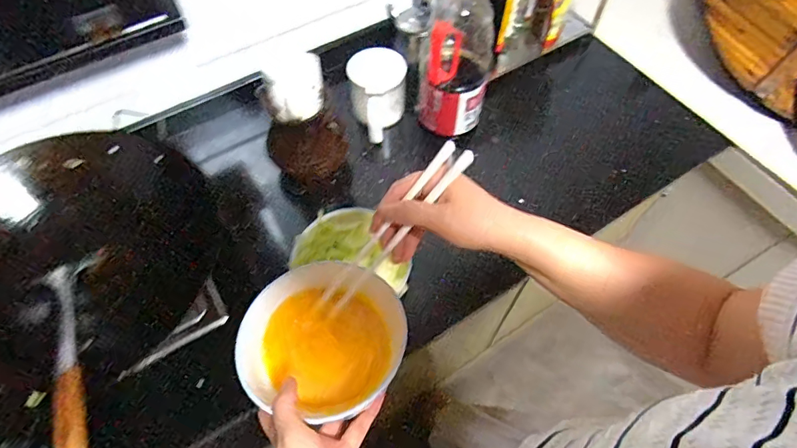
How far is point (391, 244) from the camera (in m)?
0.42
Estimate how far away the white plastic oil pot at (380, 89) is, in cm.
84.0
